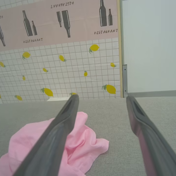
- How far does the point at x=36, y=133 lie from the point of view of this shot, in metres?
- That's 0.268 metres.
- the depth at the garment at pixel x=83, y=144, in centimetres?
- Depth: 27.6 centimetres.
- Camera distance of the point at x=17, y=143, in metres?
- Depth: 0.252 metres.
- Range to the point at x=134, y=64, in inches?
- It's about 40.2 inches away.
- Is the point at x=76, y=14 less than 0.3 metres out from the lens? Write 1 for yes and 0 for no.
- 0
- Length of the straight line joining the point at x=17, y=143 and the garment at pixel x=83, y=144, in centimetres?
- Looks like 13.5 centimetres.
